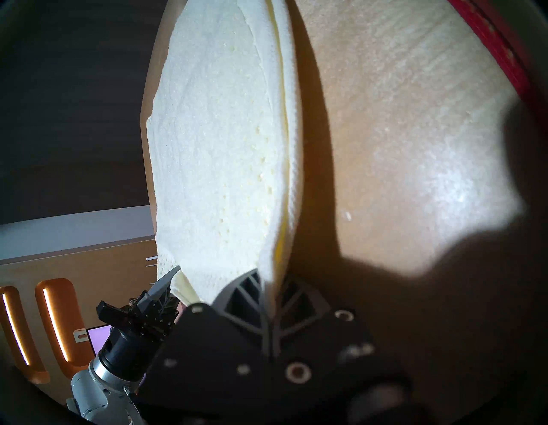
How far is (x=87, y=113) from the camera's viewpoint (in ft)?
3.529

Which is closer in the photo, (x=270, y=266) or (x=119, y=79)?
(x=270, y=266)

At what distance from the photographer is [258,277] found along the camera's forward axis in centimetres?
10.0

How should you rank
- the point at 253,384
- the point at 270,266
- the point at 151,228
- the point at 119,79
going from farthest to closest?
the point at 151,228, the point at 119,79, the point at 270,266, the point at 253,384

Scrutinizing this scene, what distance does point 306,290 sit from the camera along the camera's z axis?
0.289 feet

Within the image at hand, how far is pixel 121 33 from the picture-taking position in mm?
676

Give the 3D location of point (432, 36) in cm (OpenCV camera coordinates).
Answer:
(4.5, -4.9, 4.4)

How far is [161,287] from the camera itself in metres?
0.274

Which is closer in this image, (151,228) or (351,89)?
(351,89)

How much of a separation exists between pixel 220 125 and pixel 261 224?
0.251 ft

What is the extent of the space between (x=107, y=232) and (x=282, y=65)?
1.507 meters

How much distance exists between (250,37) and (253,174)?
0.076 m

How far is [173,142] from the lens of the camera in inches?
9.46

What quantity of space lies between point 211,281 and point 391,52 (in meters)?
0.199

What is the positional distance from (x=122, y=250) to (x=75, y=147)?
90.0 cm

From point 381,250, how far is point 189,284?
9.45 inches

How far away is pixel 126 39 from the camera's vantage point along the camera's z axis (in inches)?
28.22

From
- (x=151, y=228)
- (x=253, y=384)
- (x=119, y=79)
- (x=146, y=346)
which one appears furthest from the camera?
(x=151, y=228)

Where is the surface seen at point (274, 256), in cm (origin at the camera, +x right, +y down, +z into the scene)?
(0.1, 2.0, 9.1)

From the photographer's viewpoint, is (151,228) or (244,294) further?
(151,228)

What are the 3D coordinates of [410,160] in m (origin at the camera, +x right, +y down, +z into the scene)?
(0.041, -0.015, 0.057)

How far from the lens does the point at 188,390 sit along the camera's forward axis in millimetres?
42

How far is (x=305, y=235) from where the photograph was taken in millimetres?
97
